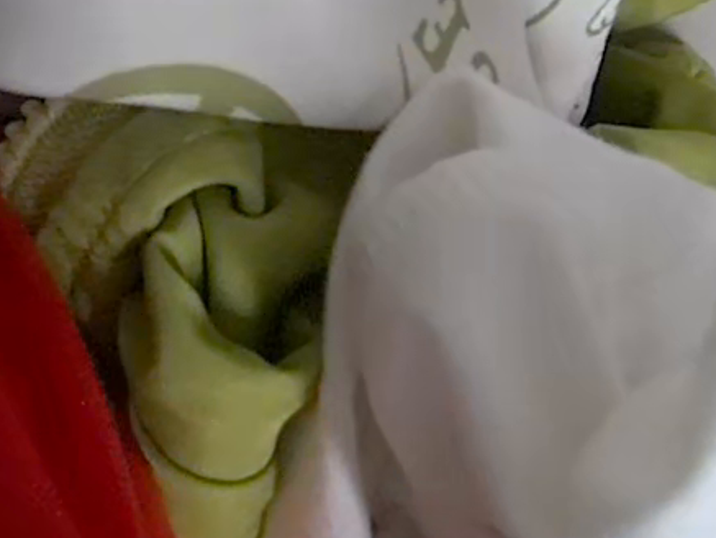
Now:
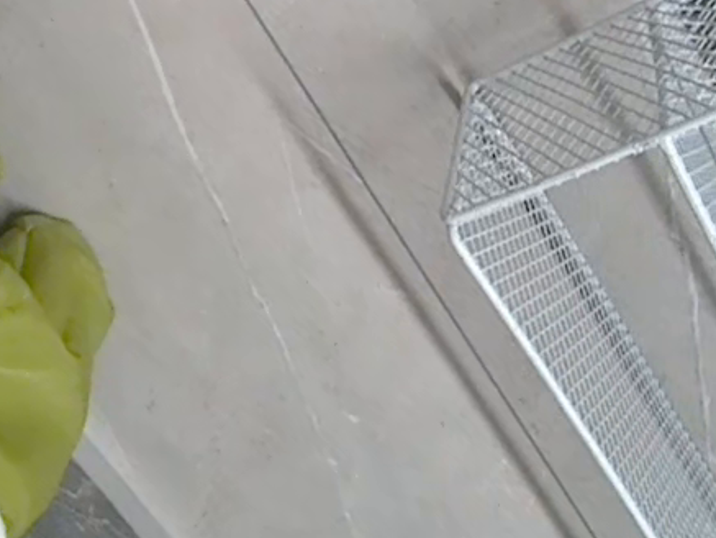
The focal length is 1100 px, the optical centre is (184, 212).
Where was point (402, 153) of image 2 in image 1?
out of view
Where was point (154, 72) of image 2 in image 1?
out of view
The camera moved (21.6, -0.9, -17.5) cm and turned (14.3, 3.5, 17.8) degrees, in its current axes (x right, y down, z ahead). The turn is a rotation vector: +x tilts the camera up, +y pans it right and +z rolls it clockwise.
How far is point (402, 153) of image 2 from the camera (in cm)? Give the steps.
In image 1: out of view, so can't triangulate
Estimated depth ≈ 54.2 cm
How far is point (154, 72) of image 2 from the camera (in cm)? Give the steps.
In image 1: out of view, so can't triangulate
Estimated depth ≈ 54.7 cm
